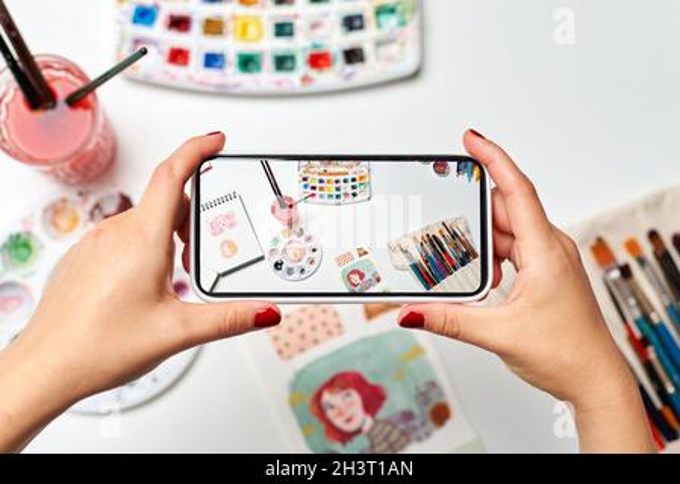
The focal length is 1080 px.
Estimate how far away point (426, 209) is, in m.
0.543
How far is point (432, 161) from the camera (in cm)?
53.9
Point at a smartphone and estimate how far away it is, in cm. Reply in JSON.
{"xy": [340, 227], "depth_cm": 54.0}
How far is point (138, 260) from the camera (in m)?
0.507
